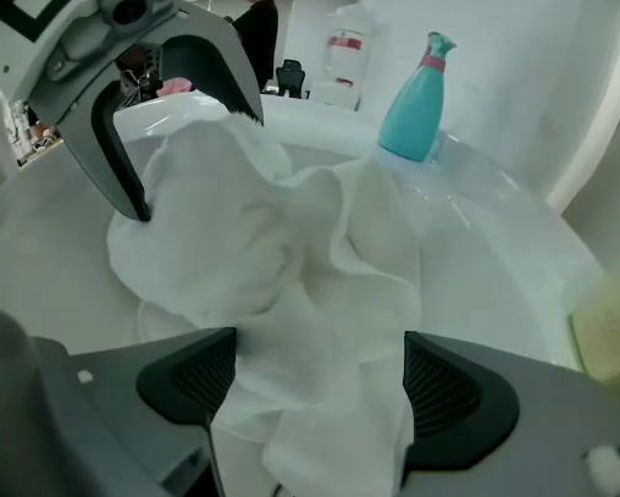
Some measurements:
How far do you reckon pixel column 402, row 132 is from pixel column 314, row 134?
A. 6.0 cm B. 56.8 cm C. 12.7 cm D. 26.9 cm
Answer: C
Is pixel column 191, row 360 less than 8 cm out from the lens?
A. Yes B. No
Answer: A
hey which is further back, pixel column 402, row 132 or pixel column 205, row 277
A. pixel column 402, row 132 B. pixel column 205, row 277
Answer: A
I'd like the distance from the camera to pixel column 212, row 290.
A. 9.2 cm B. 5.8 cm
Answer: A
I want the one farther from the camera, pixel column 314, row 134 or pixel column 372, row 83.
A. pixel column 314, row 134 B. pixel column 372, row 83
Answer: B
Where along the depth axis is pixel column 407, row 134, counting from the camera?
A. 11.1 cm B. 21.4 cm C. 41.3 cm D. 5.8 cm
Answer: B
